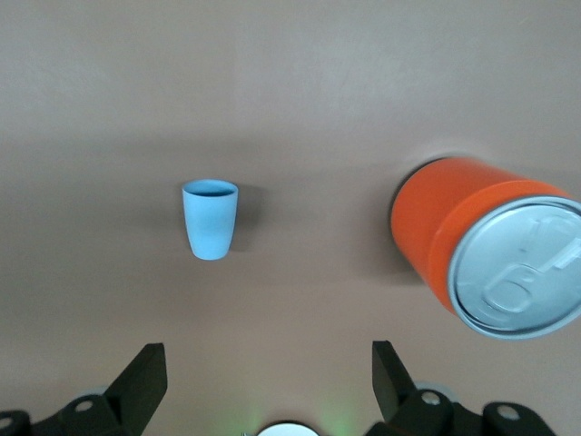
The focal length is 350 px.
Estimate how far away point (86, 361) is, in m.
0.656
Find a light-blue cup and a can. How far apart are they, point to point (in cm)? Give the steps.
Light-blue cup: pixel (211, 200), depth: about 49.3 cm
Can: pixel (488, 235), depth: about 35.1 cm
Difference in the image plane: about 31.5 cm
Depth difference = 49.3 - 35.1 = 14.2 cm
Distance = sqrt(difference in the image plane^2 + depth difference^2) = sqrt(31.5^2 + 14.2^2) = 34.6 cm
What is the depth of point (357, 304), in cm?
61.2
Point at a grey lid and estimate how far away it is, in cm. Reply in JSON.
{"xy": [515, 265], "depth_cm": 36.0}
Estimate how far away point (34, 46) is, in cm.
48.3
